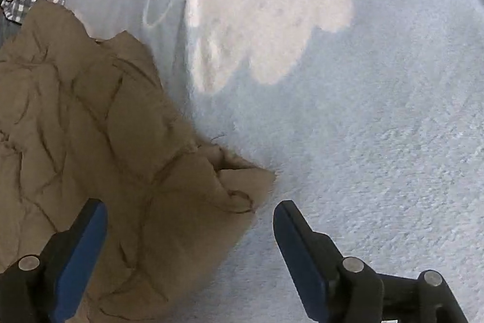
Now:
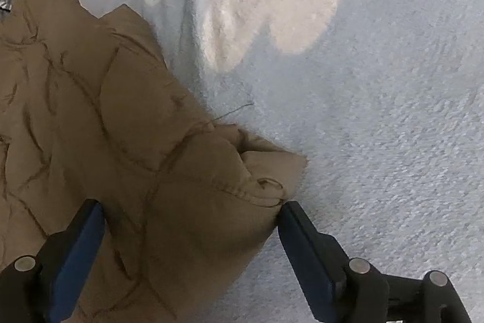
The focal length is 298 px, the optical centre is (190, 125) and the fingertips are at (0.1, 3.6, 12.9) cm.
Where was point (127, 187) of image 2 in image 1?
[129, 195]
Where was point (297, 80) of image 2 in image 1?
[270, 108]
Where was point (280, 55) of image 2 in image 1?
[257, 85]
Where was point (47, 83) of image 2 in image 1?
[58, 103]
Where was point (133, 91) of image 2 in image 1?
[133, 118]
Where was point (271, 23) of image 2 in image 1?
[250, 57]
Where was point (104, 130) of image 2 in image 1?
[110, 149]
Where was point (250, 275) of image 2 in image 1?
[229, 268]
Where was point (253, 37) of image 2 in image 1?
[235, 68]
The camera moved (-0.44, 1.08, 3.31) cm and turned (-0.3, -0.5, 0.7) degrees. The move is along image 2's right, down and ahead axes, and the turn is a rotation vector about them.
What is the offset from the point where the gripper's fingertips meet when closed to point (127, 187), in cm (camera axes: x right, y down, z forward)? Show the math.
In image 1: (129, 195)
Lens distortion: small
Corrected for the turn = (129, 195) rotated by (0.3, 0.5, -0.7) degrees = (133, 194)
Shift in y = 194 - 187 = 7 px, too small to triangulate
Depth ~ 13.0 cm
Right of the camera = (x - centre x) * depth / focal length = (127 - 190) * 13.0 / 298 = -2.7 cm
Down from the camera = (y - centre y) * depth / focal length = (187 - 125) * 13.0 / 298 = 2.7 cm
Offset = (right, down, depth) - fingertips = (-2.7, 2.7, 13.0) - (0.1, 3.6, 12.9) = (-2.8, -0.9, 0.1) cm
Would the fingertips close on that exact spot? maybe
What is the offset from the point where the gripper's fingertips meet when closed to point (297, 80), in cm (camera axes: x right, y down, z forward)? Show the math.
In image 1: (270, 108)
Lens distortion: too large to triangulate
Depth ~ 14.1 cm
Right of the camera ~ 5.4 cm
Down from the camera ~ -2.2 cm
Offset = (right, down, depth) - fingertips = (5.4, -2.2, 14.1) - (0.1, 3.6, 12.9) = (5.3, -5.8, 1.2) cm
Would the fingertips close on that exact spot? no
